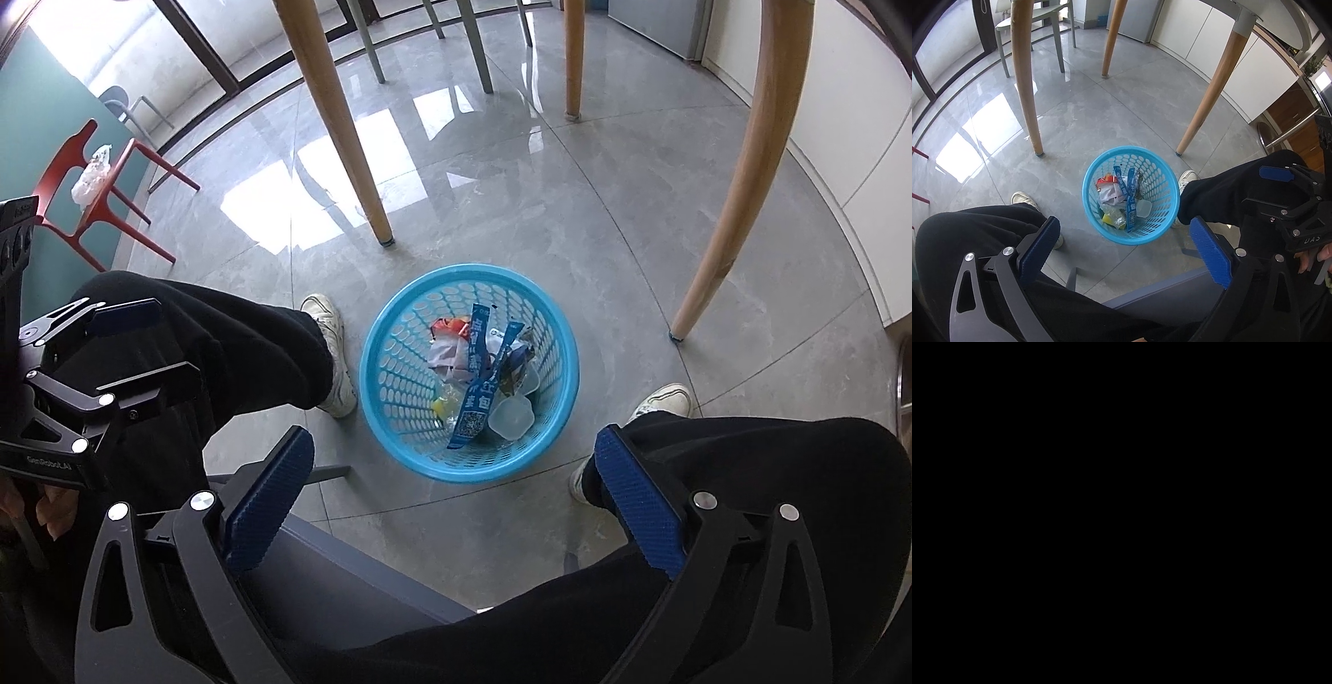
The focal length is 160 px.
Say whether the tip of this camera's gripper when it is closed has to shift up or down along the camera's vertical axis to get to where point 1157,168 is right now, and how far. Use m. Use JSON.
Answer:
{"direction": "up", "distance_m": 0.047}

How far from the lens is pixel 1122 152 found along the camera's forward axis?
0.410m

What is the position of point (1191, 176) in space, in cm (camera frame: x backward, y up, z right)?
(-64.7, -1.1, 28.5)

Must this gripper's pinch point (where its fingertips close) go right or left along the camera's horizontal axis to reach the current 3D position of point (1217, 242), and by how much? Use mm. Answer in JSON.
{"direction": "right", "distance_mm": 52}

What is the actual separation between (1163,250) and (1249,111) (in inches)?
45.77

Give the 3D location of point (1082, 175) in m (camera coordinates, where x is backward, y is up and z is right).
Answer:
(-0.619, -0.008, -0.164)

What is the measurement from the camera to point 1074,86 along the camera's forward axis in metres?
0.775

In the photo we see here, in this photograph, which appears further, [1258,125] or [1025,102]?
[1258,125]

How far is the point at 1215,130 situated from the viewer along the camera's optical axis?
0.842 meters

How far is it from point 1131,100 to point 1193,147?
0.411 m

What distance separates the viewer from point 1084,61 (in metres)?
0.874

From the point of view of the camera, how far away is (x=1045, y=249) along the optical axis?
8.0 cm

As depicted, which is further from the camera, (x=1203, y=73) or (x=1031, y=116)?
(x=1203, y=73)

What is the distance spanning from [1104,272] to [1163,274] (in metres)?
0.233

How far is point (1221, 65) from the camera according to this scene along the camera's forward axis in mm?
312

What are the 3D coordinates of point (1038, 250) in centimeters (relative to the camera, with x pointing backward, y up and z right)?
(-7.3, -4.3, -4.8)

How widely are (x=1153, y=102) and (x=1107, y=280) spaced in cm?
87.1

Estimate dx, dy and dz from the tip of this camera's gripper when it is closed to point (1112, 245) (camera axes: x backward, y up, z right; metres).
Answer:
(-0.422, -0.229, -0.044)

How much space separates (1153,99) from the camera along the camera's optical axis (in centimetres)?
82.9

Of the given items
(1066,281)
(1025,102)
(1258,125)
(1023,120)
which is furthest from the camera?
(1258,125)

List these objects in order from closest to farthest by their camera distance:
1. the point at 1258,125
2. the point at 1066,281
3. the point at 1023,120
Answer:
the point at 1066,281 → the point at 1023,120 → the point at 1258,125

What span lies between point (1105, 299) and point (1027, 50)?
2.594ft

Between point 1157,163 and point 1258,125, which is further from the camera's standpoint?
point 1258,125

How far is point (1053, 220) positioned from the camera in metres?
0.097

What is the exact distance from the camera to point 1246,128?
94.2 centimetres

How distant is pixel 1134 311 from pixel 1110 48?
37.90 inches

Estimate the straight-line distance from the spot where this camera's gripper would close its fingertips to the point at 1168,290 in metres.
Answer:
0.127
